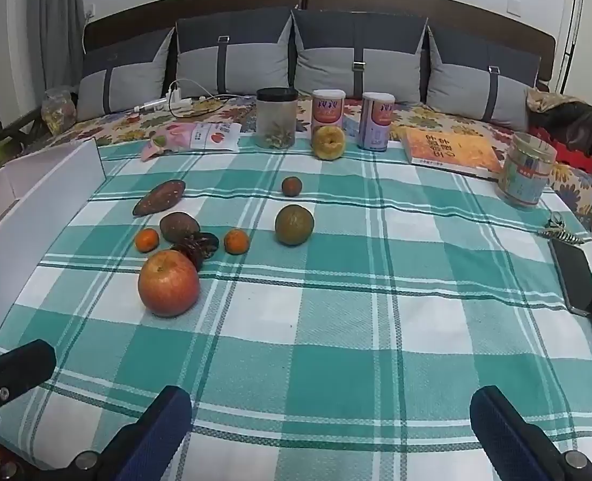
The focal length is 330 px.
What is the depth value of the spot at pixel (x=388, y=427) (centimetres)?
22.9 cm
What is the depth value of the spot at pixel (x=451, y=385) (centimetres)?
25.6 cm
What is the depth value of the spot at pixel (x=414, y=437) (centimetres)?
22.0 cm
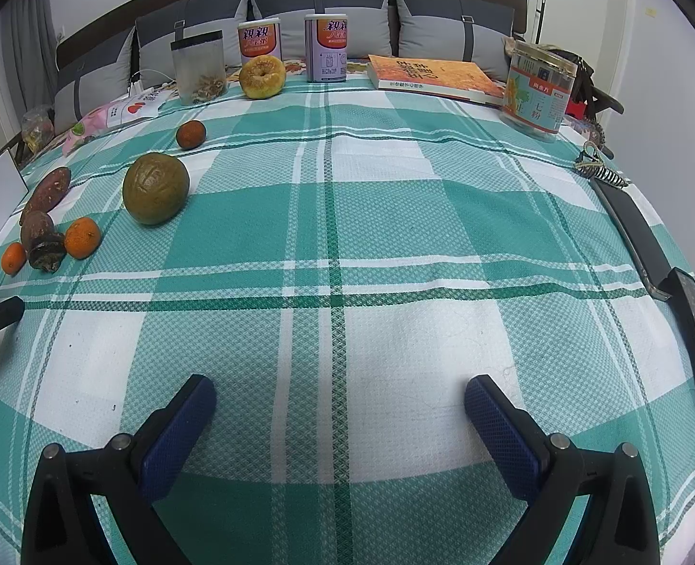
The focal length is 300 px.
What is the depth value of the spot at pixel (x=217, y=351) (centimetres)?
11.7 cm
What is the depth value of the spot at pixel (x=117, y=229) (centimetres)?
17.0 cm
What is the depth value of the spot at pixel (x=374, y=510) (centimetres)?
8.0 cm
